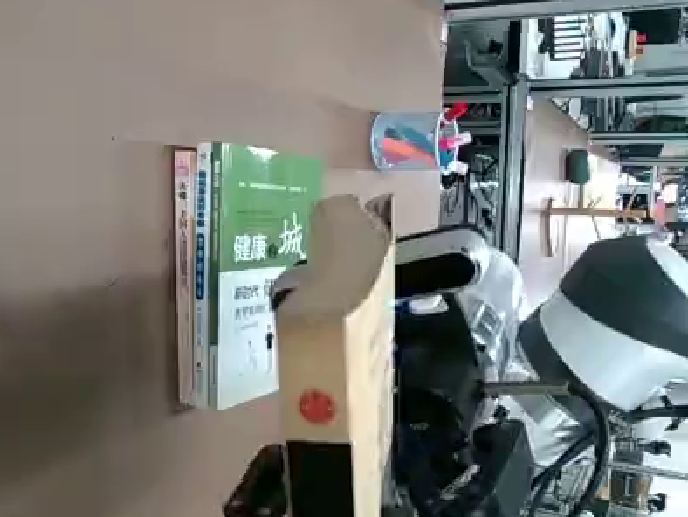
Taking depth into account, what's the distance between the spot at 449,241 and the spot at 283,337, in meters? Reply in plain English. -> The spot at 449,241 and the spot at 283,337 are 0.277 m apart.
What's the z-distance of the spot at 283,337 from the camera, in meters? Reply in plain English. -> Looking through the camera, the spot at 283,337 is about 0.096 m away.
how far away is the spot at 350,418 from the spot at 114,7
I need it in meters. Reply in plain English. -> A string stretched from the spot at 114,7 to the spot at 350,418 would measure 0.524 m.
In this image, is the spot at 409,357 over 0.7 m away from the camera? Write 1 for yes and 0 for no. -> 0
Measure the spot at 409,357 to the spot at 524,72, straight line. I need it in meters. Reply in plain English. -> The real-world distance between the spot at 409,357 and the spot at 524,72 is approximately 1.619 m.
I'm trying to tell which is farther from the camera, the spot at 114,7 or the spot at 348,28. Reply in plain English. -> As for the spot at 114,7 and the spot at 348,28, the farther away is the spot at 348,28.
